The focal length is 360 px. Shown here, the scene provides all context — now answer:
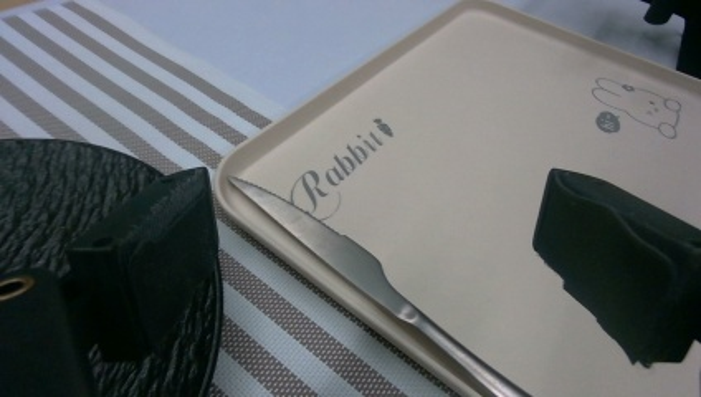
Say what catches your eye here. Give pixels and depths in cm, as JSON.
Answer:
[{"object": "dark round mat", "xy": [48, 191], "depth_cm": 17.7}, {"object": "knife", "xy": [356, 262], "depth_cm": 18.5}, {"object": "tray", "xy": [496, 166], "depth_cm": 24.9}]

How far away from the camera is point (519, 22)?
1.260 feet

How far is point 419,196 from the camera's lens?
22.3 centimetres

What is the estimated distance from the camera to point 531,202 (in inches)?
9.09

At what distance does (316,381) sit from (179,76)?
23.7 centimetres

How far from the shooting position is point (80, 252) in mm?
58

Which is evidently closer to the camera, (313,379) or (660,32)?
(313,379)

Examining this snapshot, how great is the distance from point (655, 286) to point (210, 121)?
0.245 meters

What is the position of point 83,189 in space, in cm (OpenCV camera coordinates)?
(-13.4, -0.5, 17.9)

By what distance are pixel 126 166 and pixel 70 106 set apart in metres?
0.097

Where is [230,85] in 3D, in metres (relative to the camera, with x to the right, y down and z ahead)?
(-0.091, -0.086, 0.272)

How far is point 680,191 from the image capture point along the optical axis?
256 millimetres

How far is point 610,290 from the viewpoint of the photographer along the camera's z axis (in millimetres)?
72

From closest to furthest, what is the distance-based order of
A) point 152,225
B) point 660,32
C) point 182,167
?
point 152,225
point 182,167
point 660,32

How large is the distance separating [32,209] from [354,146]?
17.6 centimetres

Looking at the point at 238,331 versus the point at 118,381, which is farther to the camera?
the point at 238,331

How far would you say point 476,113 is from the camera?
0.285 metres

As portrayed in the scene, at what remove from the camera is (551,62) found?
35.1cm
